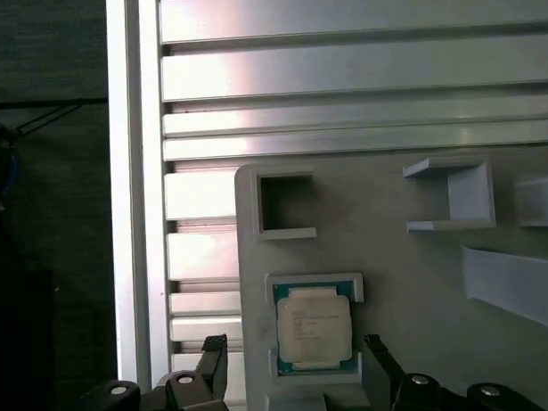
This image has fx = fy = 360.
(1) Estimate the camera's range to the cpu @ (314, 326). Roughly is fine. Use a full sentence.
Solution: The cpu @ (314, 326) appears at a camera distance of 0.21 metres.
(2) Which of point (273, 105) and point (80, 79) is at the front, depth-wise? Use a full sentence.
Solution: Between point (80, 79) and point (273, 105), the nearer to the camera turns out to be point (273, 105).
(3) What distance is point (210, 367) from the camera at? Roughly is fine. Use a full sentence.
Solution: The camera's distance to point (210, 367) comes out to 0.12 metres.
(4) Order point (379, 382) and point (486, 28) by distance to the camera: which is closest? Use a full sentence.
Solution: Depth-wise, of point (379, 382) and point (486, 28), the nearer is point (379, 382).
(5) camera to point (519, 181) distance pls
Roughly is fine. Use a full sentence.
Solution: Point (519, 181) appears at a camera distance of 0.22 metres.
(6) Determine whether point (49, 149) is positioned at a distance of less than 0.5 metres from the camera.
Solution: no
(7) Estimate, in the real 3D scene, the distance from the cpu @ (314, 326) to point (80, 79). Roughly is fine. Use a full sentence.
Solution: The distance from the cpu @ (314, 326) to point (80, 79) is 1.22 metres.
